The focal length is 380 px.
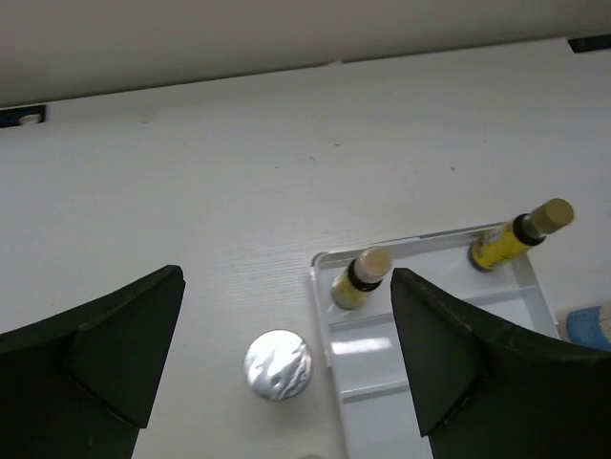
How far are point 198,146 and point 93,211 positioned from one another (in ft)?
0.571

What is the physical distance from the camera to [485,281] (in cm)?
48.5

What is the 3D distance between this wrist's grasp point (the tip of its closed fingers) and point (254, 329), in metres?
0.336

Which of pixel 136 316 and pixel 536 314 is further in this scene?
pixel 536 314

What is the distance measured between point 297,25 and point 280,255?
341 millimetres

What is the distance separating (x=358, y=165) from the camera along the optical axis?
551 mm

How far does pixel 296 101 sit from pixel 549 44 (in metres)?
0.453

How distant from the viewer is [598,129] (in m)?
0.576

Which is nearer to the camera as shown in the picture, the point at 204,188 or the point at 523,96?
the point at 204,188

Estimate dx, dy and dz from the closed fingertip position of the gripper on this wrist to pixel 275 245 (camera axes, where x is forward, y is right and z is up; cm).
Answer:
(35.7, -2.5, 0.0)

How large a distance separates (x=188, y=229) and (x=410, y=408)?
358mm

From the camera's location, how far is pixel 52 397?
73mm

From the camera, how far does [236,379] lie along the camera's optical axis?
0.445 m

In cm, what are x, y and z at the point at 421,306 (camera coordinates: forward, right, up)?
(11.2, 3.7, -2.2)

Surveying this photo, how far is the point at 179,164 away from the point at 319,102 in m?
0.236

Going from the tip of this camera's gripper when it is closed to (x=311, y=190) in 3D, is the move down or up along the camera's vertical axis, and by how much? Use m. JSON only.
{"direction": "up", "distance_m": 0.077}

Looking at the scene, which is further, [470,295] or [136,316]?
[470,295]

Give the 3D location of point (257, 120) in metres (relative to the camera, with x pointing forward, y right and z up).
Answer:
(0.578, -0.063, 0.174)

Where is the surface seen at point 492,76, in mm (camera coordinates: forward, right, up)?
(612, 320, 257)

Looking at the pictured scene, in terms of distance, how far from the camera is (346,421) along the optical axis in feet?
1.378

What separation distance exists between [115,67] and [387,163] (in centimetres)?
43.7

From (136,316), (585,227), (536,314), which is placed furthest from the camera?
(585,227)

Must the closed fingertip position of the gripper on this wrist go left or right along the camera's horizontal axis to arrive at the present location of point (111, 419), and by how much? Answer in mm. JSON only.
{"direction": "left", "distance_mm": 43}

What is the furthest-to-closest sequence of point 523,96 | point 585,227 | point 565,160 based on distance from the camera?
point 523,96, point 565,160, point 585,227

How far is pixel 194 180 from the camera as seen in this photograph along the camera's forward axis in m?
0.540

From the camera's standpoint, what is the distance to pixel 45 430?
72mm

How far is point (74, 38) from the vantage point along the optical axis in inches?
20.17
